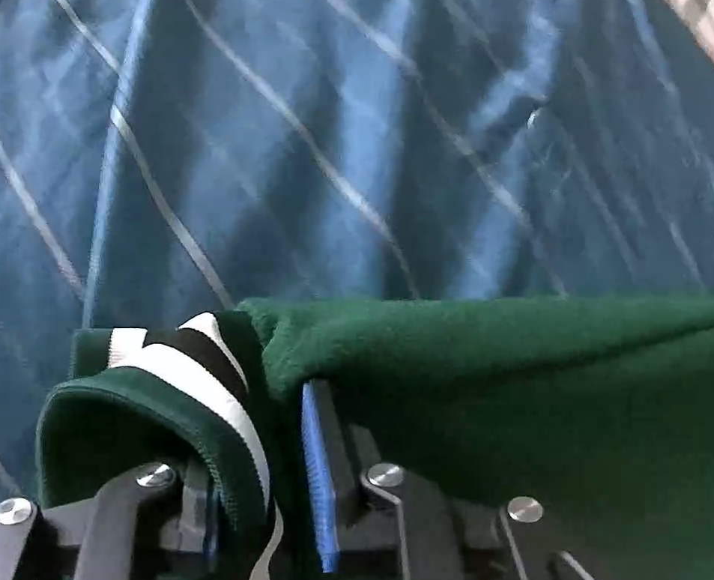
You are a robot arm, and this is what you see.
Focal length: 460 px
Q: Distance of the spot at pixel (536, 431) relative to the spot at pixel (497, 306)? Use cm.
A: 4.8 centimetres.
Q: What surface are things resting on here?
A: A blue cloth with pale stripes.
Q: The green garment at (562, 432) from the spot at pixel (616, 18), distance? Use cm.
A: 33.8 centimetres.
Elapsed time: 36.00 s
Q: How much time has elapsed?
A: The elapsed time is 36.00 s.
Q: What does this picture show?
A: A black gripper with blue pads is at a dark green garment with black and white striped trim, which lies on a blue striped cloth.
